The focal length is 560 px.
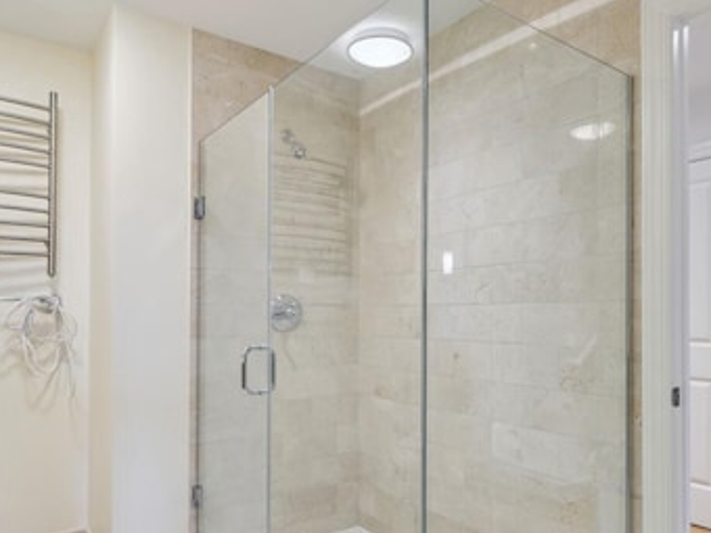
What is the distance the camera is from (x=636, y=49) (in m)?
1.75

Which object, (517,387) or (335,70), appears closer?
(517,387)

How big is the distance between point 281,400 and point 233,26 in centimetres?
164

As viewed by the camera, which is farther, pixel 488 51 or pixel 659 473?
pixel 488 51

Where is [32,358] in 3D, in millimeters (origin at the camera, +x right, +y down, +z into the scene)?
(-1441, 422, 2549)

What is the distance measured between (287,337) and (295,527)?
2.59 feet

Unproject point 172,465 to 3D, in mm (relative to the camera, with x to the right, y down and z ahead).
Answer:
(-781, 860, 2380)

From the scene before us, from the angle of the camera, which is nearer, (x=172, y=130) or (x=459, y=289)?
(x=459, y=289)

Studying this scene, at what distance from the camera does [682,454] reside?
158 cm

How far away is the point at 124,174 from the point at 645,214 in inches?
77.2

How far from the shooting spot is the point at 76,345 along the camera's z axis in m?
2.63

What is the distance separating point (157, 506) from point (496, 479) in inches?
56.5

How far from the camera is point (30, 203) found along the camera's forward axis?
260cm

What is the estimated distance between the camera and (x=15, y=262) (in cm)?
254

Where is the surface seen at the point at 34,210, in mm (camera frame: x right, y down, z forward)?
(-1417, -239, 2578)

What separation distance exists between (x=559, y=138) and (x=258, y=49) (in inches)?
62.7

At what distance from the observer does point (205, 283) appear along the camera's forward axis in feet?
8.32

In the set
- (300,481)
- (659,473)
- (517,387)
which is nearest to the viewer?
(659,473)

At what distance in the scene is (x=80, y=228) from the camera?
8.84ft

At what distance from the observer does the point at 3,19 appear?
8.33 feet

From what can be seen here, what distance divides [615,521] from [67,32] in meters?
2.94

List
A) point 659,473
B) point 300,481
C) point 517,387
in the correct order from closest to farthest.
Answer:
point 659,473
point 517,387
point 300,481

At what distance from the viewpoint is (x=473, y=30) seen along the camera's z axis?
1.94m
